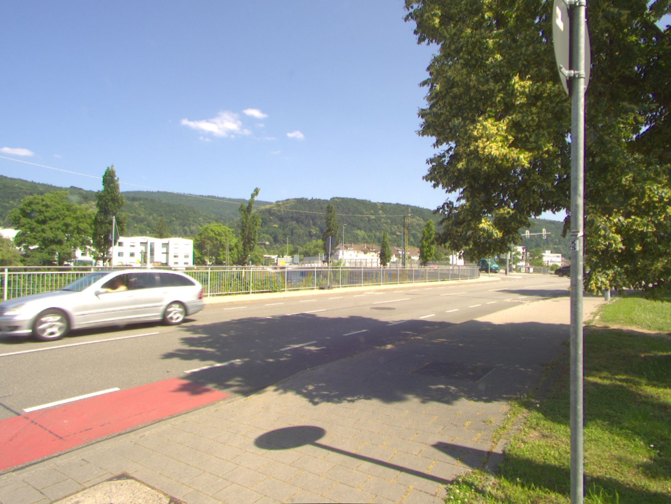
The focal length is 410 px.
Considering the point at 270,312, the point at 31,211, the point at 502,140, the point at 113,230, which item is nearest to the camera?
the point at 502,140

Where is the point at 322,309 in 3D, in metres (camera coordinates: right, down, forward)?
(-0.45, 1.86, 13.83)

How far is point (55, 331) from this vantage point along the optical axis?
9169 mm

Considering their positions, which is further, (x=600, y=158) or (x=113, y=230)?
(x=113, y=230)

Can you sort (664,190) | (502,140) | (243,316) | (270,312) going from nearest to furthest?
(502,140), (664,190), (243,316), (270,312)

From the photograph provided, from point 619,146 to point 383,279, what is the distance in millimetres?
26356

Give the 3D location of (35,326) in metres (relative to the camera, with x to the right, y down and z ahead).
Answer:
(-5.95, 1.42, 8.04)

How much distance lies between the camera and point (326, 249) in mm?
27553

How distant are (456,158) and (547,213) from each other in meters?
1.36

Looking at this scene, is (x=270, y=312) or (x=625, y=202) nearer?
(x=625, y=202)

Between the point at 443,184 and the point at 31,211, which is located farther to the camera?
the point at 31,211

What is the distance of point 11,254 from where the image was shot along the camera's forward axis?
7129cm

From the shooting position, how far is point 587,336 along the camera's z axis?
26.4 feet

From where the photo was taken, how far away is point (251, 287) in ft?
66.3

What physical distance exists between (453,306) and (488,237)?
12491 mm

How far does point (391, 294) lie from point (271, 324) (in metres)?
12.2

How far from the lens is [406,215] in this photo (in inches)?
2148

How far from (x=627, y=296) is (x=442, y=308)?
11.5 m

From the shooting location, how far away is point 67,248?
7866 cm

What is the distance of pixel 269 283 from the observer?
21.5 meters

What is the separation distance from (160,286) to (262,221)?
1302 centimetres

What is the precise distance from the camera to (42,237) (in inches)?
3012

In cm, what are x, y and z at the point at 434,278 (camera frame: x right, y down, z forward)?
(879, 230, 3679)
